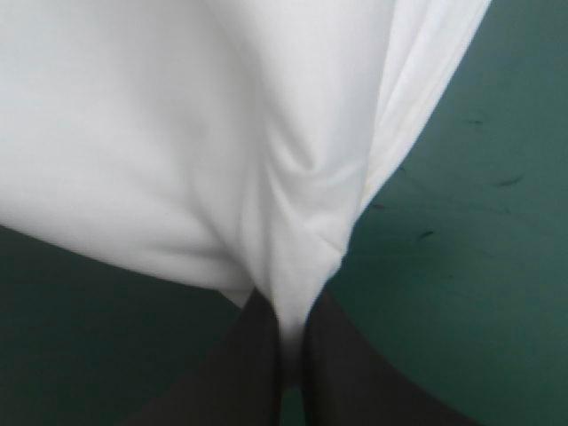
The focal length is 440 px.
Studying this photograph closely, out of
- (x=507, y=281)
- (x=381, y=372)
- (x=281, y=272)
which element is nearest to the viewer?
(x=381, y=372)

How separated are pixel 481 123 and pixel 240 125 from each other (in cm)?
8.0

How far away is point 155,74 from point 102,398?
0.13 meters

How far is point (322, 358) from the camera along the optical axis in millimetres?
79

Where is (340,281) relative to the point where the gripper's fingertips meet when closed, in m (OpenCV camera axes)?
(0.019, 0.000, 0.036)

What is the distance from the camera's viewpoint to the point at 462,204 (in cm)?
15.1

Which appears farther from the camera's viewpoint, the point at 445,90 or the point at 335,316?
the point at 445,90

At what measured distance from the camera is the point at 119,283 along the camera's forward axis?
0.542ft

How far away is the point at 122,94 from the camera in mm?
158

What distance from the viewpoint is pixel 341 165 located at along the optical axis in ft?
0.42

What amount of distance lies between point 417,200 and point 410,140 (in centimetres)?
2.2

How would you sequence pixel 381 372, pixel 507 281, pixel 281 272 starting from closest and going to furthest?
pixel 381 372 < pixel 281 272 < pixel 507 281

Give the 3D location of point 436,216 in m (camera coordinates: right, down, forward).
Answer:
(0.053, 0.009, 0.152)

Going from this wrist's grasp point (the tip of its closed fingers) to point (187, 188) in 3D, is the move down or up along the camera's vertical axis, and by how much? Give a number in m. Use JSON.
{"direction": "up", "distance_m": 0.033}

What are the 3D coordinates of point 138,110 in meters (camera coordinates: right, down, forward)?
(-0.052, -0.029, 0.158)

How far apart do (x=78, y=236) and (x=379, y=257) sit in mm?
107

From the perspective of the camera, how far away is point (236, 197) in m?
0.14

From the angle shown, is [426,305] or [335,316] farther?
[426,305]

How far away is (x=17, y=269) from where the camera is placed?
16.7 centimetres

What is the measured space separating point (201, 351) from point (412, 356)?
0.256 feet

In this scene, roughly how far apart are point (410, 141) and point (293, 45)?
0.159ft

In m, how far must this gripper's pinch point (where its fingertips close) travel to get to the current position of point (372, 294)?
0.05

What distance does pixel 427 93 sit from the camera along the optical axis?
14.1 centimetres

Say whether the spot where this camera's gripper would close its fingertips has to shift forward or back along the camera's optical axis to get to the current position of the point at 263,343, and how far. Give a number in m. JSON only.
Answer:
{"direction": "back", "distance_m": 0.038}

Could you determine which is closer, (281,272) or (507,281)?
(281,272)

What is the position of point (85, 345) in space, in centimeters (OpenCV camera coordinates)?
(-7.6, 5.9, 17.0)

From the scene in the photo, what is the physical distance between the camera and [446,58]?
140 mm
